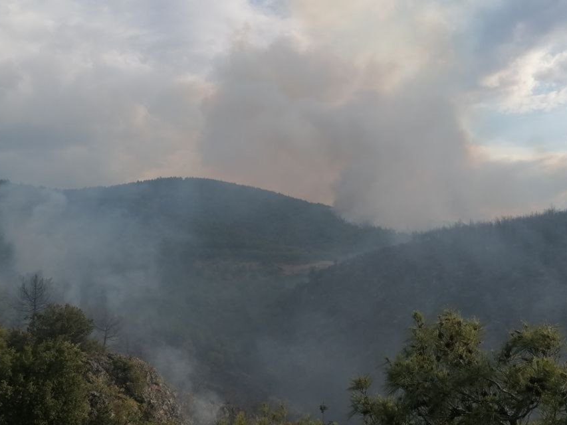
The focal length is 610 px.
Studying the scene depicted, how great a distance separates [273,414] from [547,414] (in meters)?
20.4

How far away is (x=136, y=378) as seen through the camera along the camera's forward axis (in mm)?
43316

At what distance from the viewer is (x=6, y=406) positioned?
1128 inches

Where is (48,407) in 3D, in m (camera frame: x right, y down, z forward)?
(-10.77, 9.01, 28.88)

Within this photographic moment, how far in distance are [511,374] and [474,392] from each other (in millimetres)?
1198

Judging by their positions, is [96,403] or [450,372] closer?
[450,372]

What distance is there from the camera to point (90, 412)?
32.9 meters

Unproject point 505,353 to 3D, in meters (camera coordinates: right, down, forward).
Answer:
(5.22, 3.33, 13.87)

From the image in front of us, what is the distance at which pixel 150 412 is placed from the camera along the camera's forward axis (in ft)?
136

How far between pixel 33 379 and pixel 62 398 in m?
1.64

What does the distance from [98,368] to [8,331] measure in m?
9.10

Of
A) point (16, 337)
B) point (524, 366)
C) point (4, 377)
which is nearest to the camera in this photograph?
point (524, 366)

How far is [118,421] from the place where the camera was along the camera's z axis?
33.0m

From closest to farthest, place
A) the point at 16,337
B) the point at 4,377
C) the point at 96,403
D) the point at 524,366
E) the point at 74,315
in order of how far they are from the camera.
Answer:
the point at 524,366 < the point at 4,377 < the point at 96,403 < the point at 16,337 < the point at 74,315

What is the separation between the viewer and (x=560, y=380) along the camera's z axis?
38.2 feet

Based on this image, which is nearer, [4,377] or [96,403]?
[4,377]

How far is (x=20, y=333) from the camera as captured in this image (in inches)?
1805

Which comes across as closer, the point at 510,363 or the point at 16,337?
the point at 510,363

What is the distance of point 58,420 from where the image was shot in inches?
1150

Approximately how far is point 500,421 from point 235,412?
67.8 meters

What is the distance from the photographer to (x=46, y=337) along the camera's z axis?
1920 inches

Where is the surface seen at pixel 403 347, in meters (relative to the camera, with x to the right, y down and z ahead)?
(3.02, 3.39, 14.98)

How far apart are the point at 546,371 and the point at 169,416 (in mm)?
36296
